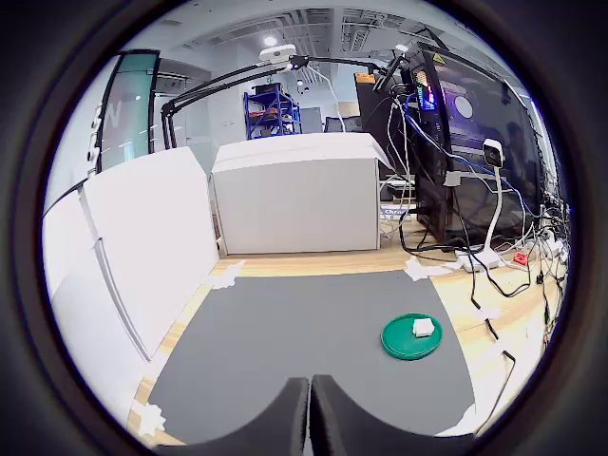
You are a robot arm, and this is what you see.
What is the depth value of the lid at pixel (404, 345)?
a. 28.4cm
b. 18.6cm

a

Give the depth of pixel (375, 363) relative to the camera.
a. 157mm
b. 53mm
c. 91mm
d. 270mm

d

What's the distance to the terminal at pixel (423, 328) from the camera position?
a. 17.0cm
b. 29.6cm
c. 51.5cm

b

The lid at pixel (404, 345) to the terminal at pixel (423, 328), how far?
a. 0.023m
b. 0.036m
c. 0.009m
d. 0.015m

b

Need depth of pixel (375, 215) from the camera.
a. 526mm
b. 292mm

a

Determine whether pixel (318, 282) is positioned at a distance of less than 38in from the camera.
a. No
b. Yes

b

